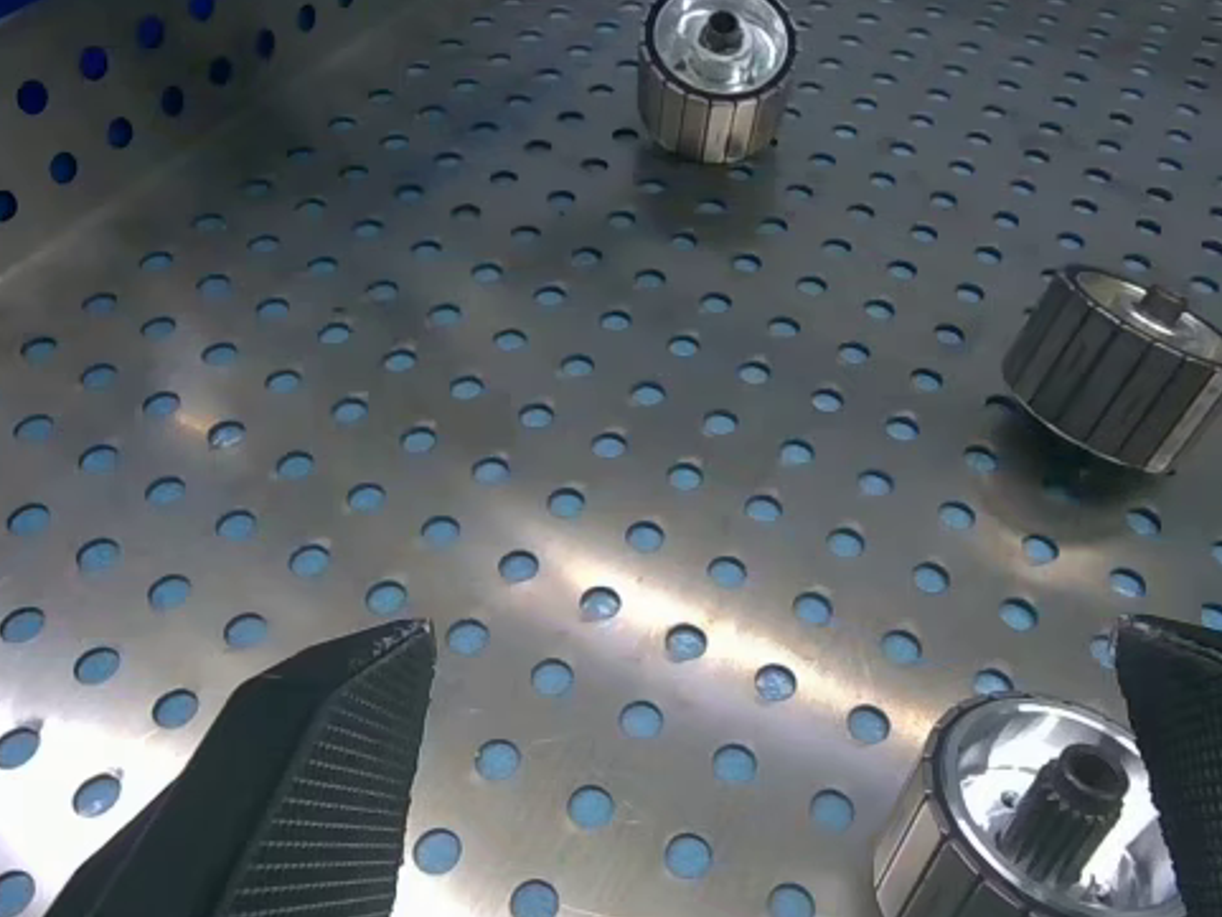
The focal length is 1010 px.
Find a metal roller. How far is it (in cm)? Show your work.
Pixel: (1126, 372)
Edges: (1031, 313), (1210, 420)
Size in pixels = sqrt((1210 - 1031)^2 + (420 - 313)^2) = 209 px
Physical size ≈ 3.7 cm
Depth = focal length * physical size / size in pixels = 1010 * 3.7 / 209 = 17.9 cm
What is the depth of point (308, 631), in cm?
16.4
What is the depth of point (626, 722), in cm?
15.9
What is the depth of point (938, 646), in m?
0.172
